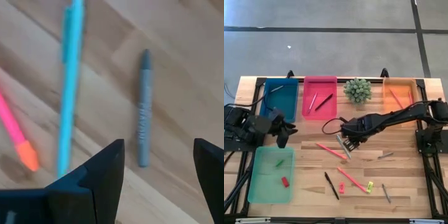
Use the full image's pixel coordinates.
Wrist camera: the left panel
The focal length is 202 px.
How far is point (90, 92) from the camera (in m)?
0.155
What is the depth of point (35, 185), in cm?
17.2
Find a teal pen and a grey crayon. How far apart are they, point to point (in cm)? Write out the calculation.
Teal pen: pixel (69, 87), depth ≈ 14.9 cm
Grey crayon: pixel (143, 106), depth ≈ 15.4 cm
Offset in the image plane ≈ 5.7 cm
Depth offset = 15.4 - 14.9 = 0.5 cm
Straight-line distance = √(offset in the image plane² + depth offset²) = √(5.7² + 0.5²) = 5.7 cm
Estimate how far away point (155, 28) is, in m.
0.144
